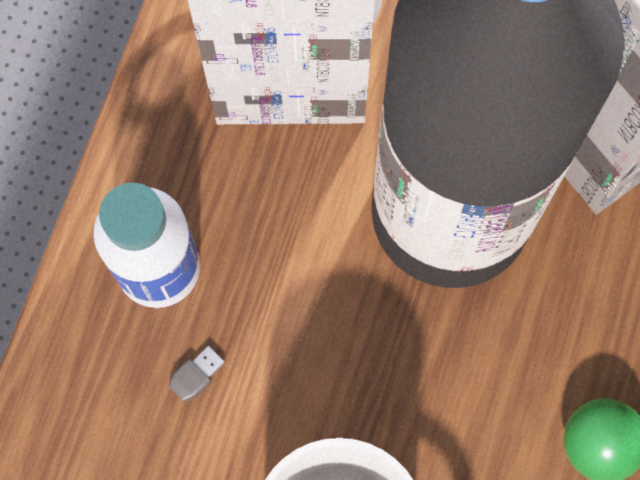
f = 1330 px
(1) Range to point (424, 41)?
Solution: 482 millimetres
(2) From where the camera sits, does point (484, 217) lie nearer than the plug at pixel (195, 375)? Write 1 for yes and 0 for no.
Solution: 1
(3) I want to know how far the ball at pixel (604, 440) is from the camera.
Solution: 653 millimetres
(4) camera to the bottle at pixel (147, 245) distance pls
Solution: 625 millimetres
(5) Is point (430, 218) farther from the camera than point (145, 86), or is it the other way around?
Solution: point (145, 86)
